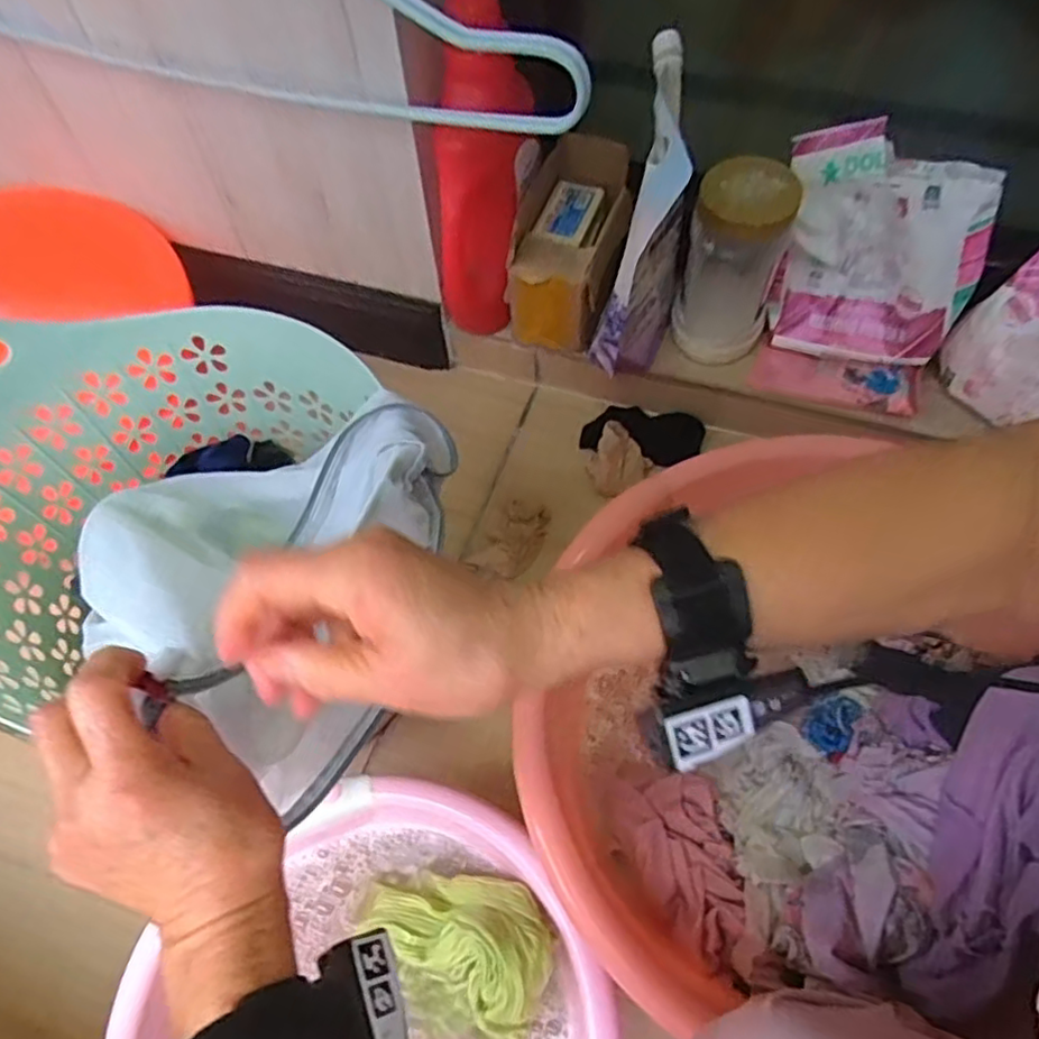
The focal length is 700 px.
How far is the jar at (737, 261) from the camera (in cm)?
72.2
